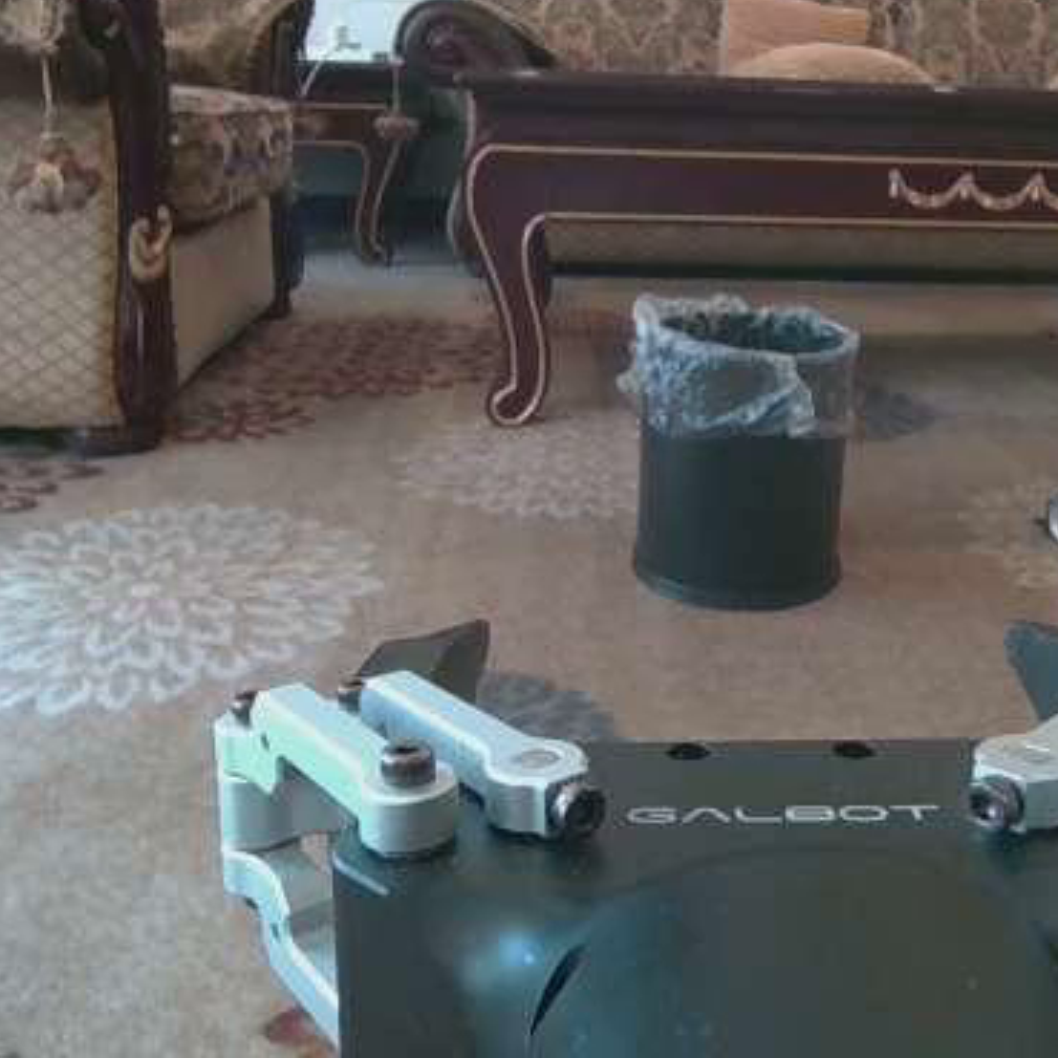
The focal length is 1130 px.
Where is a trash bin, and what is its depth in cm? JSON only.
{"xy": [744, 391], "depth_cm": 107.8}
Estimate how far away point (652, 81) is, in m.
1.542
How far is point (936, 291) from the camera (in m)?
2.896
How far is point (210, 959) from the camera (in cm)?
67.2
